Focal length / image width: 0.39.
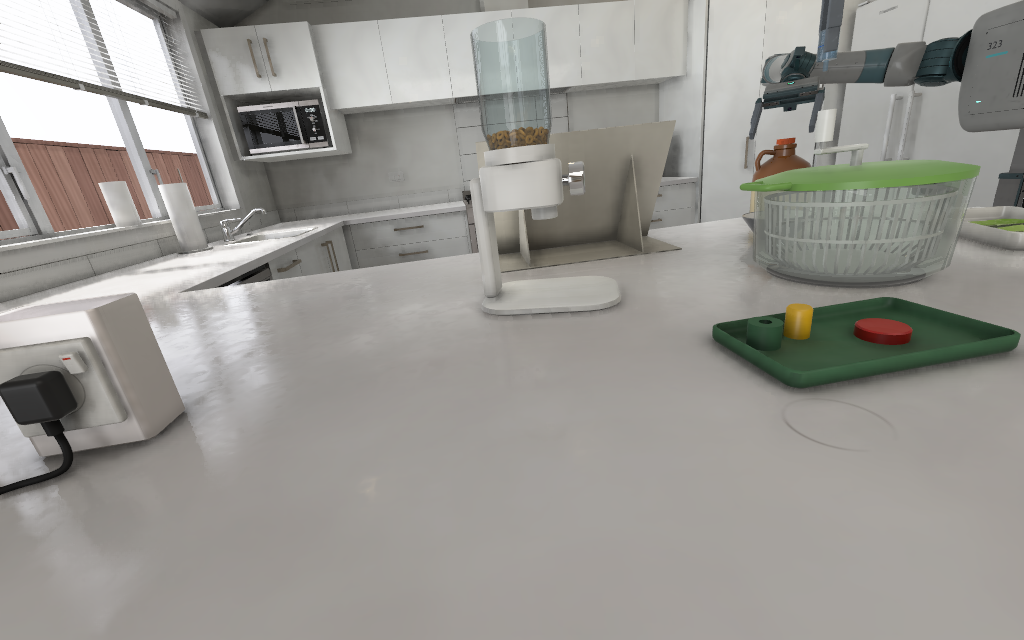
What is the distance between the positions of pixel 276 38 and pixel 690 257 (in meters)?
2.92

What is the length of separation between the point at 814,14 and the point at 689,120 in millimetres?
837

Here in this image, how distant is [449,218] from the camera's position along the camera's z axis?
9.610ft

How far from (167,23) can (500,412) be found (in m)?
3.25

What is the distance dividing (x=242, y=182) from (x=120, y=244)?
128.7 cm

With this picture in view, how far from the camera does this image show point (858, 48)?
7.786ft

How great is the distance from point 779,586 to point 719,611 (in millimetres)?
35

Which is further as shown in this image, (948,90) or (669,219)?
(669,219)

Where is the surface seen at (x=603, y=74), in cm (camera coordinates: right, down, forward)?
(63.3, -169.9, 294.1)

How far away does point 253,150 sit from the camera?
2.74 m

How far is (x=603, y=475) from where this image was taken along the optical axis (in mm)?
298

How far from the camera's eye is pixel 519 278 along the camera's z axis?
85.0 centimetres

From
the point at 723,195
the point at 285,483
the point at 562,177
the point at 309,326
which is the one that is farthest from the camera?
the point at 723,195

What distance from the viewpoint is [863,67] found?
135.8cm

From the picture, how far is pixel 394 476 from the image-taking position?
0.32m

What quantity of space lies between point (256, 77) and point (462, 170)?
4.734 ft

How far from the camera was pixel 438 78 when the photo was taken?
2.81 metres

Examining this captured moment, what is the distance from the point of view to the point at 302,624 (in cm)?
21.9

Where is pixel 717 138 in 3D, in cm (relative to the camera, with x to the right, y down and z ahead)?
(141.1, -124.6, 291.9)

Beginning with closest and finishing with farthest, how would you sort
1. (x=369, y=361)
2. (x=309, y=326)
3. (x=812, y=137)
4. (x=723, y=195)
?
(x=369, y=361) → (x=309, y=326) → (x=812, y=137) → (x=723, y=195)

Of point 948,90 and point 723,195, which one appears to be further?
point 723,195

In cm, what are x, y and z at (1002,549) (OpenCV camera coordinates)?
(25.0, 11.7, 21.7)

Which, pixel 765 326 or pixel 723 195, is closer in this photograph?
pixel 765 326
